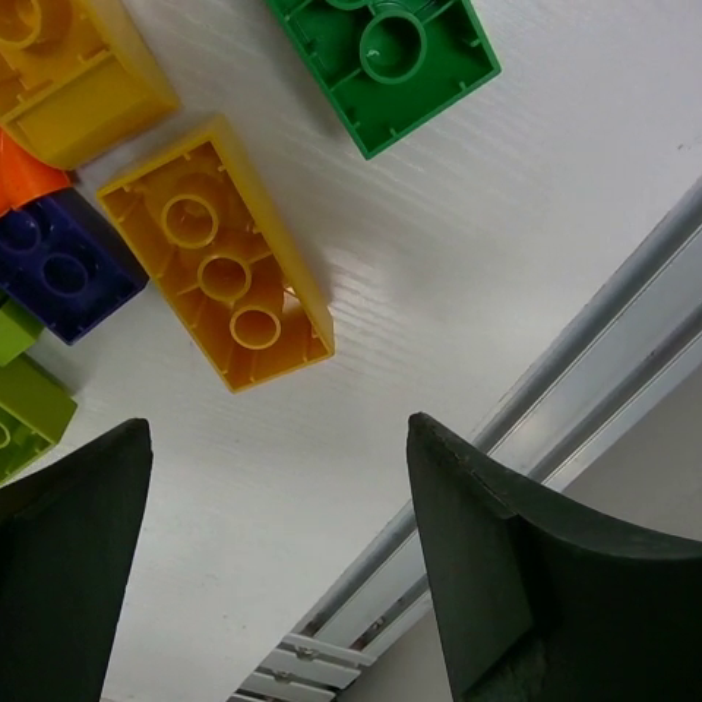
Is the purple-blue brick near (56,256) located at a straight-line distance greater than 10 cm from the gripper's fingertips? Return a boolean.
false
How should the purple-blue brick near (56,256) be displaced, using the camera's left/right, up/down and forward/back directions, so that it sits where the green lego near (391,62) is?
right 8.1 cm, up 3.4 cm, back 3.3 cm
